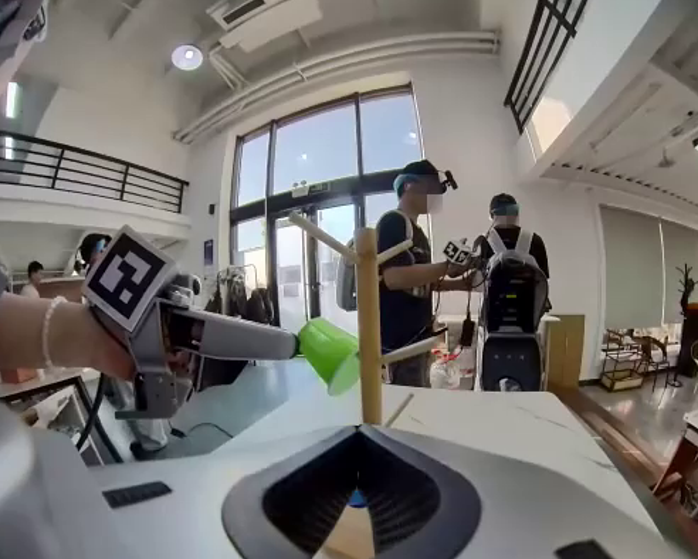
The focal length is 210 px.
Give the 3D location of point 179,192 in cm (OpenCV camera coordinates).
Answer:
(-357.1, -195.7, 387.7)

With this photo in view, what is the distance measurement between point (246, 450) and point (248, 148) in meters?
4.967

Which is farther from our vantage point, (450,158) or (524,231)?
(450,158)

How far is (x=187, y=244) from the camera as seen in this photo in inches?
152.36

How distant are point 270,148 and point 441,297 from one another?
384.8 cm

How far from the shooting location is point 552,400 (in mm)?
356

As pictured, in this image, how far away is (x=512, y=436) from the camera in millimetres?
279

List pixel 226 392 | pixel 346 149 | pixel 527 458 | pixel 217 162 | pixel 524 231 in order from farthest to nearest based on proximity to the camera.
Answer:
pixel 217 162 → pixel 346 149 → pixel 226 392 → pixel 524 231 → pixel 527 458

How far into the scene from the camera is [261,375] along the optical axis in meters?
2.597

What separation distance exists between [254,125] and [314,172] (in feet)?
6.268

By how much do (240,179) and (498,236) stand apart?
441.3 centimetres

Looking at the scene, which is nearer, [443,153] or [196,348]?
[196,348]

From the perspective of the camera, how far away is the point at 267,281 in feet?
11.370

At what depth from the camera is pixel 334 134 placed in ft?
10.820

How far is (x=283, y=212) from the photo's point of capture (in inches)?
137.44

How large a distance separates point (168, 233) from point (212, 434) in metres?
3.994

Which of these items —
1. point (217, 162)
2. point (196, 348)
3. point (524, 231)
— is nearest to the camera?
point (196, 348)

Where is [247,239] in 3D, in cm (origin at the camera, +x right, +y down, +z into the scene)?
(-182.0, -76.0, 373.0)

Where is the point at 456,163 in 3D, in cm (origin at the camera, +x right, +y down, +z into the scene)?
(133.8, -152.5, 247.3)

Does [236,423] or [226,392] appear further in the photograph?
[226,392]

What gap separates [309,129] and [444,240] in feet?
9.781

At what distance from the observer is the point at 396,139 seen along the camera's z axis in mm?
2967

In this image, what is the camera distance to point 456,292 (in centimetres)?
240.0
